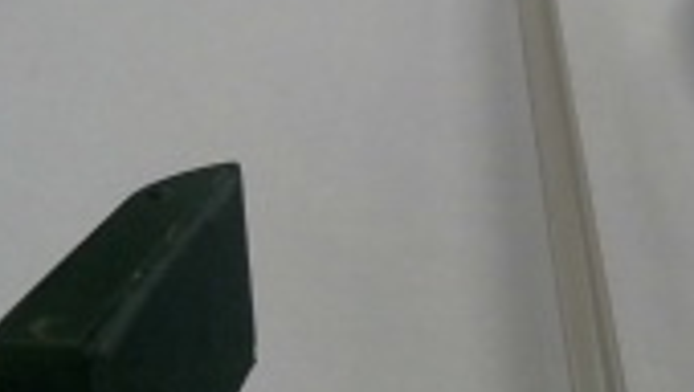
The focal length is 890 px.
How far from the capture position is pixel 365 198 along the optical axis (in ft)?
0.774

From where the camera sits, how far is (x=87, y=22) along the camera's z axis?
11.34 inches

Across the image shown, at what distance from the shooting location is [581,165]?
230 mm

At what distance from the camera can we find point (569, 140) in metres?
0.235

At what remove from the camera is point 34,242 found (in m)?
0.246

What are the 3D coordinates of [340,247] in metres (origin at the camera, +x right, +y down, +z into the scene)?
(-0.001, 0.013, 0.229)

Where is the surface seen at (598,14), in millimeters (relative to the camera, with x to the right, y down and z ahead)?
(75, -55, 257)

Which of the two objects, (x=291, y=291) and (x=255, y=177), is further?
(x=255, y=177)

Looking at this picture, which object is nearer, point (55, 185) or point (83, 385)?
point (83, 385)

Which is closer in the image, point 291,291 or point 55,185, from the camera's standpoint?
point 291,291

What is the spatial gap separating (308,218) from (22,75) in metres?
0.105

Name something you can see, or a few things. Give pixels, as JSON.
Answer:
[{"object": "grey hanger", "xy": [581, 283]}]

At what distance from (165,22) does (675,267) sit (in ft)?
0.556

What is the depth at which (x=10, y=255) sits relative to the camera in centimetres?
24.5

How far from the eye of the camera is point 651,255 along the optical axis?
0.698 feet

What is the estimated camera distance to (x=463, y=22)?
264mm

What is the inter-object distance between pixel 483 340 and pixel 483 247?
26mm

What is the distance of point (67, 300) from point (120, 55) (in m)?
0.213
